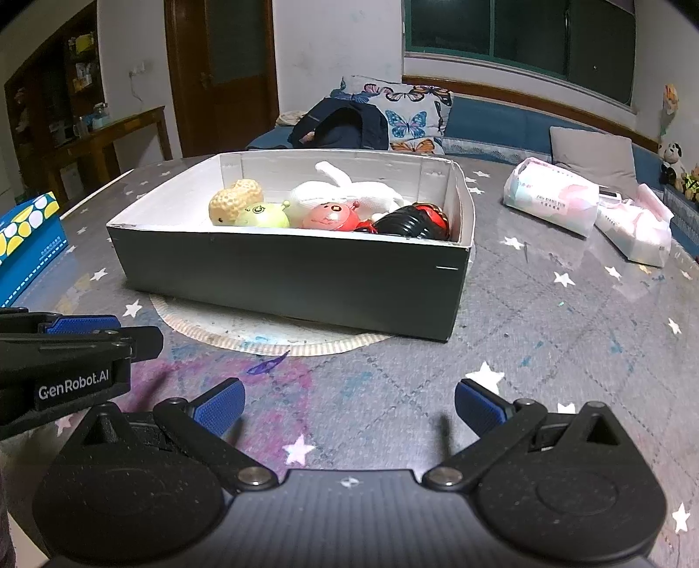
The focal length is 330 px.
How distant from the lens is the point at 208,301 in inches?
9.34

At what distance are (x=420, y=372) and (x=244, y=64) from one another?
2572mm

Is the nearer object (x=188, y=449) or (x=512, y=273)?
(x=188, y=449)

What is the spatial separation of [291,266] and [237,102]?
251.1 cm

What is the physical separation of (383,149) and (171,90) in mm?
1838

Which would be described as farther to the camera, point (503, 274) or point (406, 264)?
point (503, 274)

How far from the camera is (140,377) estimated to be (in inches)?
7.41

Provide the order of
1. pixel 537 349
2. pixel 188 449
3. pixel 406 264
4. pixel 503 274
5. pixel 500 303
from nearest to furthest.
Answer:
pixel 188 449, pixel 406 264, pixel 537 349, pixel 500 303, pixel 503 274

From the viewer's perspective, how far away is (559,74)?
67.78 inches

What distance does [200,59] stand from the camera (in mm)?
1788

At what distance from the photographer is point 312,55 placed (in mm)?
1586

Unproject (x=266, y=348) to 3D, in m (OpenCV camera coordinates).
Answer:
(-0.055, 0.030, 0.209)

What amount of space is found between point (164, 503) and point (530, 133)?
2.11m

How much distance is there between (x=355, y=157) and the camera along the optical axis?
1.066 ft

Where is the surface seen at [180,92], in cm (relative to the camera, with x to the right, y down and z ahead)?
(-125.1, -155.7, 179.3)

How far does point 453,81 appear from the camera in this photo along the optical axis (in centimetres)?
173.3

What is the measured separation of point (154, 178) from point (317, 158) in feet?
1.43

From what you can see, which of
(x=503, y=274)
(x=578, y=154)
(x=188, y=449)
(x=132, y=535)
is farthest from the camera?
(x=578, y=154)

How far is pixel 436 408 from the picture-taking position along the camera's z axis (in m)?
0.17

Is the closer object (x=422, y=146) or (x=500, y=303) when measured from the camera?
(x=500, y=303)

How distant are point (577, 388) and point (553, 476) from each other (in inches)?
6.68

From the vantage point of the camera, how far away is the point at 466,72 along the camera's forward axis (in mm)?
1797

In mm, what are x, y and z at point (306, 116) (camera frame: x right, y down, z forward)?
(-166, -723, 1105)
